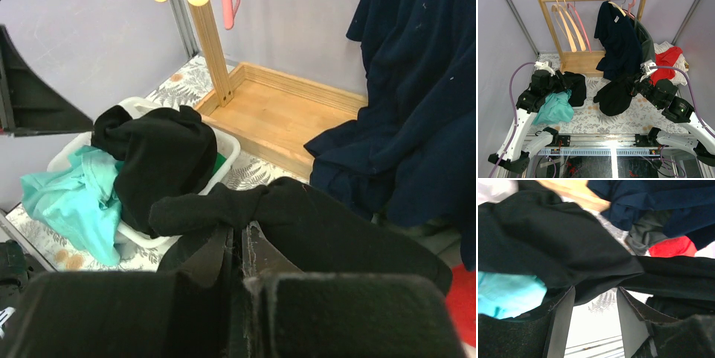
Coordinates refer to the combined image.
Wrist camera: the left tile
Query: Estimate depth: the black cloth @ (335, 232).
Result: roughly 6.2 in
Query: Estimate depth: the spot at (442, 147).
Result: roughly 11.5 in
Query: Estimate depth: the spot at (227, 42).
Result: roughly 34.7 in
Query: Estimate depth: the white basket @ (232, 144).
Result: roughly 22.7 in
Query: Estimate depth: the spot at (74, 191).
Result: roughly 19.2 in
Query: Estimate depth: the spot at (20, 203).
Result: roughly 29.4 in
